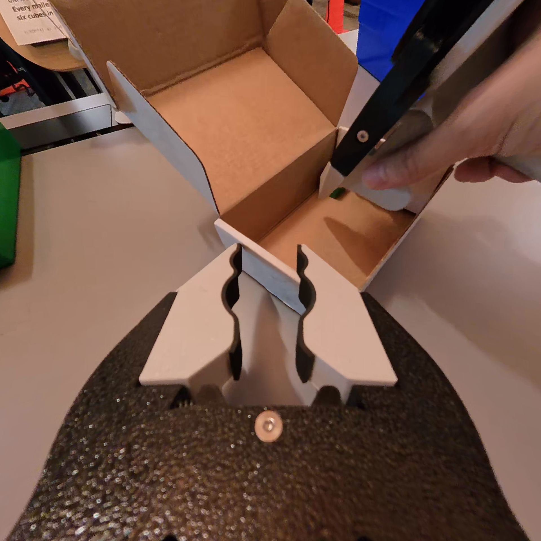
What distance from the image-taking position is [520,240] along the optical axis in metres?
0.195

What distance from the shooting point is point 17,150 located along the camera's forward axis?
1.093ft

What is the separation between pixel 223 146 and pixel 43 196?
0.272 meters

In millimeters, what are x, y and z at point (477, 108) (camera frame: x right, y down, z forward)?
(82, -64, 90)

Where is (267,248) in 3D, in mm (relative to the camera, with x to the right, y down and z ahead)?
(-2, -20, 209)

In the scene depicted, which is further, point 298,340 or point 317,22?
point 317,22

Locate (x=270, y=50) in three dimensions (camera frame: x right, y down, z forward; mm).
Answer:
(0, -195, 201)

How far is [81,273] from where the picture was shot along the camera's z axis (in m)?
0.215

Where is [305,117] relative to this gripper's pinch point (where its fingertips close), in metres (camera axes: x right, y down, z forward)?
(0.031, -0.121, 0.048)

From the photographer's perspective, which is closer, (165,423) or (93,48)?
(165,423)

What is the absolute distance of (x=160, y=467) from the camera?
0.144ft

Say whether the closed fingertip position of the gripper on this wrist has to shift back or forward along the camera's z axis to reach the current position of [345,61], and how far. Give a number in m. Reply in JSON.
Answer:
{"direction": "forward", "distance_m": 0.026}

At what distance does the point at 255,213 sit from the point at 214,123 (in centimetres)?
7.3

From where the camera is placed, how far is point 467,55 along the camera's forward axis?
0.262ft

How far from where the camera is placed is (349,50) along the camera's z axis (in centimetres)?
17.3

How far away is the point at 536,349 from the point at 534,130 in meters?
0.145

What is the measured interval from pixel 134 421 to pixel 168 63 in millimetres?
217

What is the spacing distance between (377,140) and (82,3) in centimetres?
17.5

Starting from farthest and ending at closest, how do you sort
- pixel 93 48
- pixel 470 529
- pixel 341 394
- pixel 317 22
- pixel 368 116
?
1. pixel 317 22
2. pixel 93 48
3. pixel 368 116
4. pixel 341 394
5. pixel 470 529

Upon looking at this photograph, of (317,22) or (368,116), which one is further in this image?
(317,22)

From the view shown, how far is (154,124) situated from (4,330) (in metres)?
0.213

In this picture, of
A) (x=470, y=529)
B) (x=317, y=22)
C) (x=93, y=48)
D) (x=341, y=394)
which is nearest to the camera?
(x=470, y=529)

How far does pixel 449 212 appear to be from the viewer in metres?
0.218

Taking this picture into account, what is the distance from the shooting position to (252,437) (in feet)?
0.158

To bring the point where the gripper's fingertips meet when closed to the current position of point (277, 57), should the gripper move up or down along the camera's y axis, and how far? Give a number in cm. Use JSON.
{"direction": "up", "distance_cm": 17.5}

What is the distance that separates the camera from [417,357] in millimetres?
69

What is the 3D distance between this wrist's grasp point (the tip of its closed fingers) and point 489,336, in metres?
0.163
